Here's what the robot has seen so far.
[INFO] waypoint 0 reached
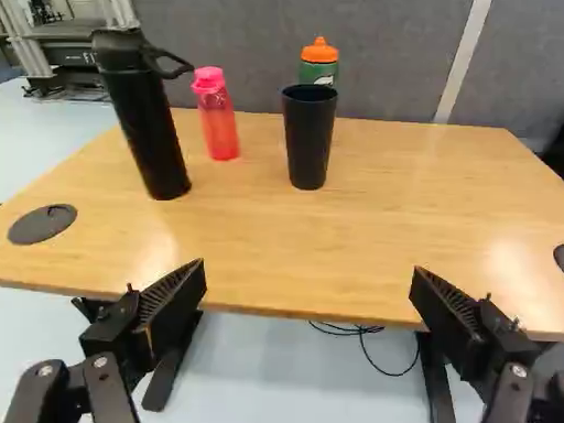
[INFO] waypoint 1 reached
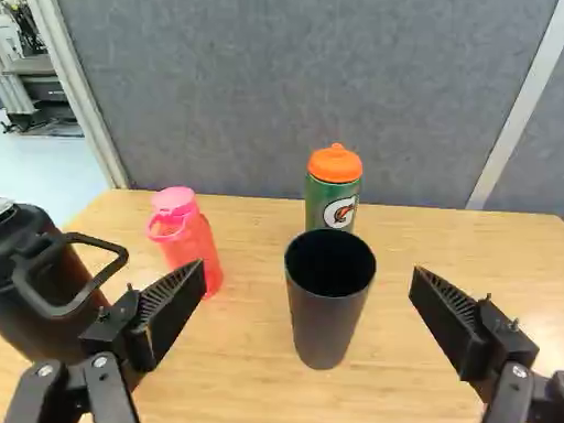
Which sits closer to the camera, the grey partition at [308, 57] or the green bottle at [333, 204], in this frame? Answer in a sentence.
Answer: That's the green bottle.
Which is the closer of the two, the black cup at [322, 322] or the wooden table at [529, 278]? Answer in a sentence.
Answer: It's the black cup.
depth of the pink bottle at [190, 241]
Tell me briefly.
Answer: 34.6 cm.
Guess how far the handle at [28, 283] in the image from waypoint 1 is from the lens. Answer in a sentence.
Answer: The handle at [28, 283] in the image from waypoint 1 sits about 17.3 cm away.
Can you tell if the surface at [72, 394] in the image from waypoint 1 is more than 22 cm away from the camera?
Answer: no
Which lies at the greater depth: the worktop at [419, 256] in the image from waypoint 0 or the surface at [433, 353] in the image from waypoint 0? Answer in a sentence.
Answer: The more distant is the surface at [433, 353] in the image from waypoint 0.
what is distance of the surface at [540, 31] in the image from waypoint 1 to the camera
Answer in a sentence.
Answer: It's 37.7 cm away.
